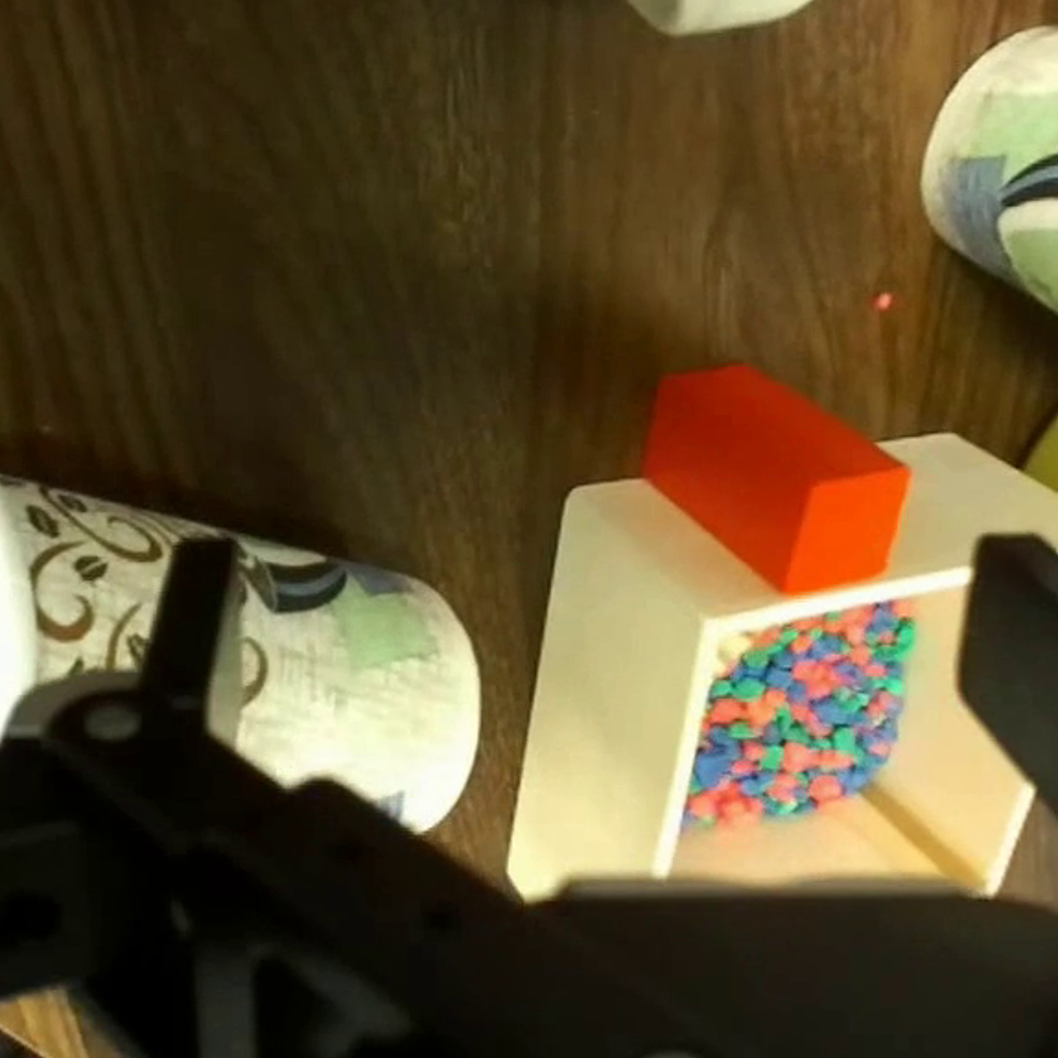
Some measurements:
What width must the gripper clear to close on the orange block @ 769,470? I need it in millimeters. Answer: Maybe 40 millimeters.
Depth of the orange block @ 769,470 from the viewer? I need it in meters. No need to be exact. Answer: Close to 0.31 meters.
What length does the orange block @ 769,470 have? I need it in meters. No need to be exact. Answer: It measures roughly 0.07 meters.
